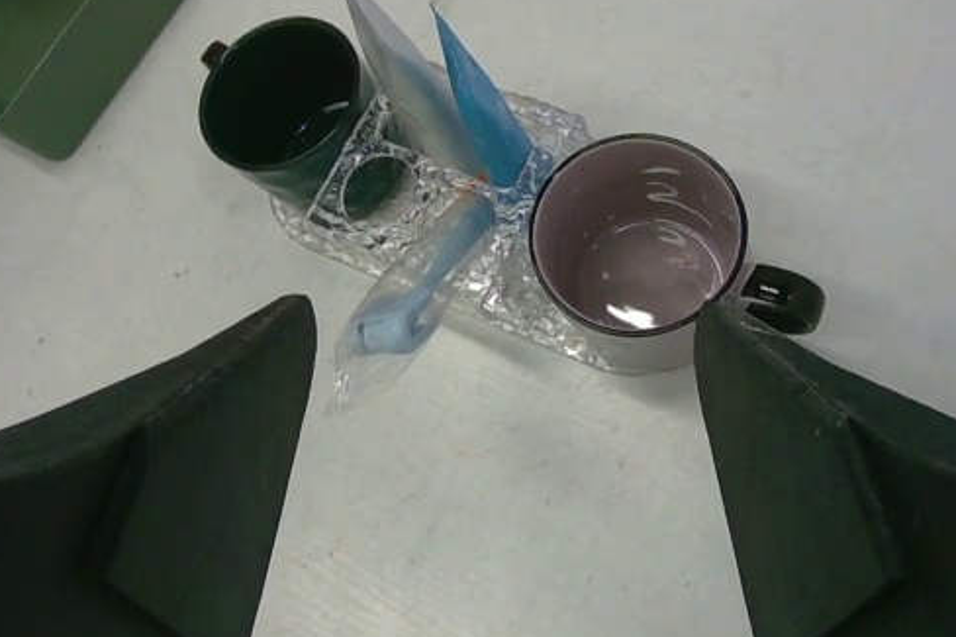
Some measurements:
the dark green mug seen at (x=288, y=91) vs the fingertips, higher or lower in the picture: higher
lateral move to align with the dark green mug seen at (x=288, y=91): left: 129 mm
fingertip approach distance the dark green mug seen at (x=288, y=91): 262 mm
